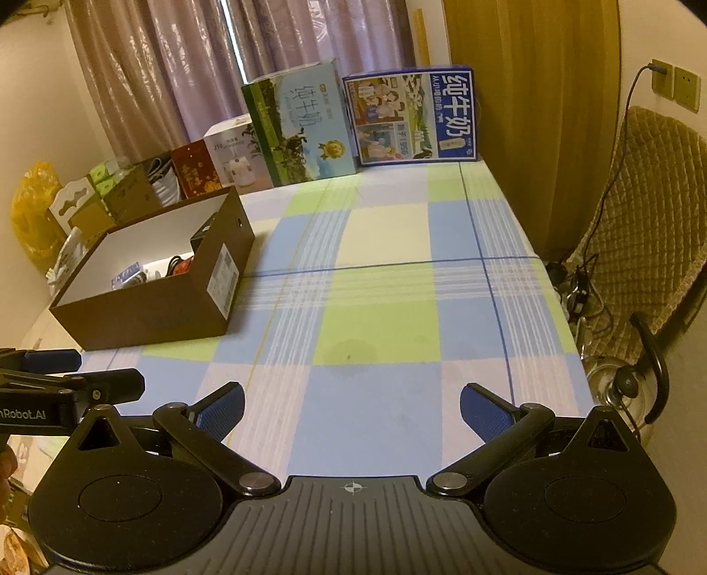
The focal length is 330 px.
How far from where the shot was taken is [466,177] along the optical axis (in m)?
0.63

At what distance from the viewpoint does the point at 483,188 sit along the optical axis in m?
0.59

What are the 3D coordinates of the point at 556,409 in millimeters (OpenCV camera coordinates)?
(208, 104, 279)

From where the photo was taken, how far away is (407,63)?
1203mm

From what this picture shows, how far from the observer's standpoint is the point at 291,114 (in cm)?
61.2

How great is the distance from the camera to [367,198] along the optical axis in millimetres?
630

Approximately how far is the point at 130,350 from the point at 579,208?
119.3 cm

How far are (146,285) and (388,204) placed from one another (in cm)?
43.9

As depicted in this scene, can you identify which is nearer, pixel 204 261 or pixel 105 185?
pixel 204 261

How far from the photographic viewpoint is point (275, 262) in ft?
1.77

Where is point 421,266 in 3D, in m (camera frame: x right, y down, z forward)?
(0.100, -0.058, 0.466)

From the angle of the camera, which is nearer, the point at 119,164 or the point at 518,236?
the point at 518,236

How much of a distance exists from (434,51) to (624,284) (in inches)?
32.40

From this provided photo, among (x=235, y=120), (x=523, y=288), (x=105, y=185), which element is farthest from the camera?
(x=105, y=185)

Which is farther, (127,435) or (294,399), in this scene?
(294,399)

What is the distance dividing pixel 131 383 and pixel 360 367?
25.1 cm

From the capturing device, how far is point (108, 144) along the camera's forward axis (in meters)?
1.48

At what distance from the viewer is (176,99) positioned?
1312mm

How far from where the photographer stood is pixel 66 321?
0.41 m

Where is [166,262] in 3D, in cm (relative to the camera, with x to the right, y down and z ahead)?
(-38.9, -9.4, 61.6)

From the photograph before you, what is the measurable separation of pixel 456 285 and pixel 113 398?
1.319 ft

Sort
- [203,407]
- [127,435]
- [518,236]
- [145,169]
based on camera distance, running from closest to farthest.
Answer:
[127,435] → [203,407] → [518,236] → [145,169]

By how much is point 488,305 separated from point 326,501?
38.6 cm
